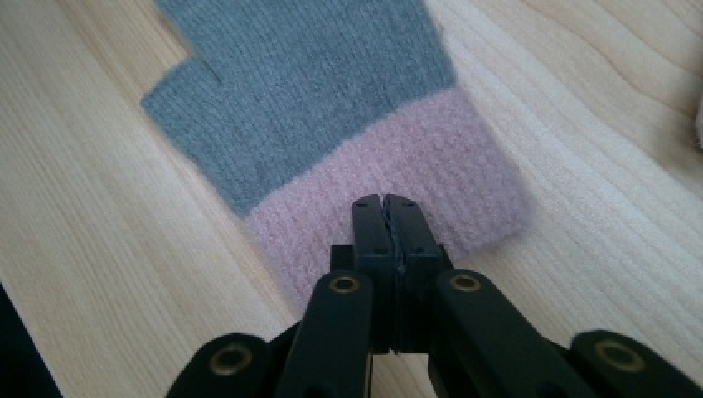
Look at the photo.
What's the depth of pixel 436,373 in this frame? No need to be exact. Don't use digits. seven centimetres
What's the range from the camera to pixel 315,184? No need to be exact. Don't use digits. twelve centimetres
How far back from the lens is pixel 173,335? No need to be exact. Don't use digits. thirteen centimetres
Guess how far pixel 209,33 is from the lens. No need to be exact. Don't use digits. fourteen centimetres
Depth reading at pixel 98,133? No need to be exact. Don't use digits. fifteen centimetres
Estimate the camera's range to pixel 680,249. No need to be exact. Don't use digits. eleven centimetres
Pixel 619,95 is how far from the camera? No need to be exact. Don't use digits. twelve centimetres
